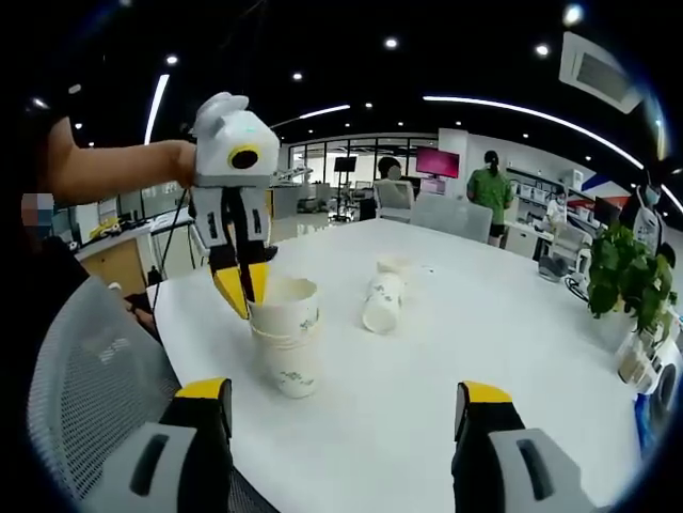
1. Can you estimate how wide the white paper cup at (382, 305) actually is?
About 5.2 cm, judging by the image.
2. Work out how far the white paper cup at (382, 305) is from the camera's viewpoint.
The camera is 33.3 cm from the white paper cup at (382, 305).
